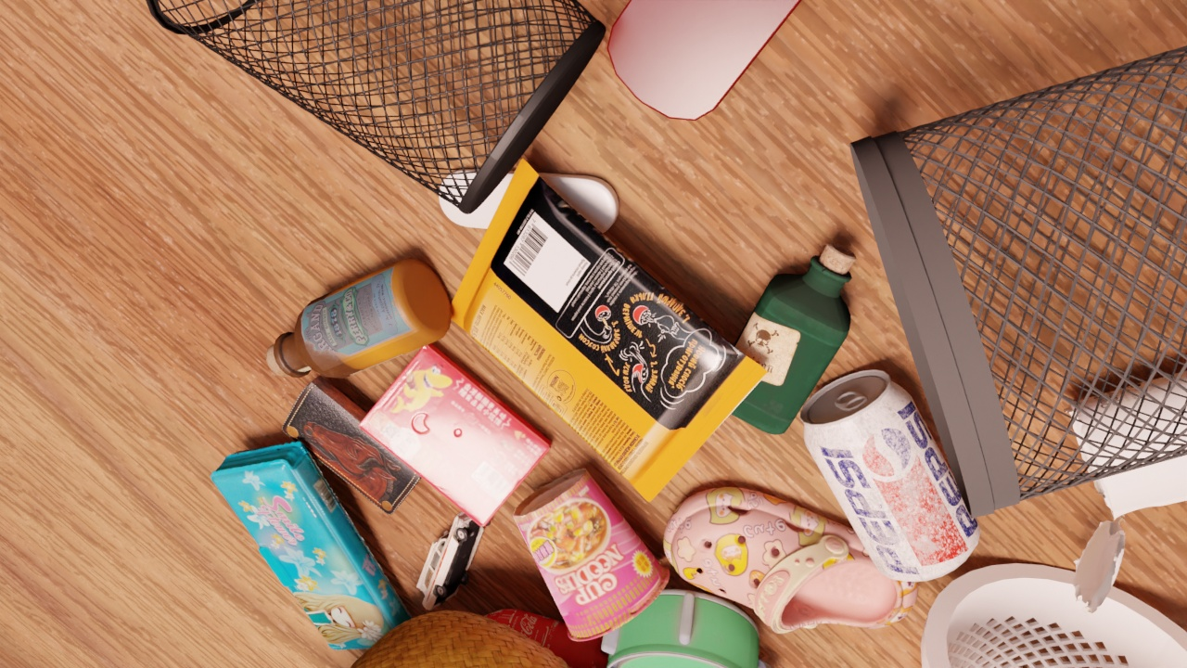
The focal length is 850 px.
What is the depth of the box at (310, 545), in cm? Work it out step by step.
Opposite edges: (246, 450), (373, 645)
Physical size ≈ 21.4 cm
Size in the image = √((373 − 246)² + (645 − 450)²) = 233 px
Depth = focal length × physical size ÷ size in the image = 850 × 21.4 ÷ 233 = 78.1 cm
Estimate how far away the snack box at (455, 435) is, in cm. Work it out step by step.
Opposite edges: (392, 383), (517, 486)
Physical size ≈ 13.3 cm
Size in the image = √((517 − 392)² + (486 − 383)²) = 162 px
Depth = focal length × physical size ÷ size in the image = 850 × 13.3 ÷ 162 = 69.8 cm
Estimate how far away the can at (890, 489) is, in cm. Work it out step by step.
Opposite edges: (835, 379), (944, 576)
Physical size ≈ 15.7 cm
Size in the image = √((944 − 835)² + (576 − 379)²) = 225 px
Depth = focal length × physical size ÷ size in the image = 850 × 15.7 ÷ 225 = 59.3 cm
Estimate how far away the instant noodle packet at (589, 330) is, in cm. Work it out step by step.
Opposite edges: (481, 240), (708, 438)
Physical size ≈ 21.8 cm
Size in the image = √((708 − 481)² + (438 − 240)²) = 301 px
Depth = focal length × physical size ÷ size in the image = 850 × 21.8 ÷ 301 = 61.6 cm
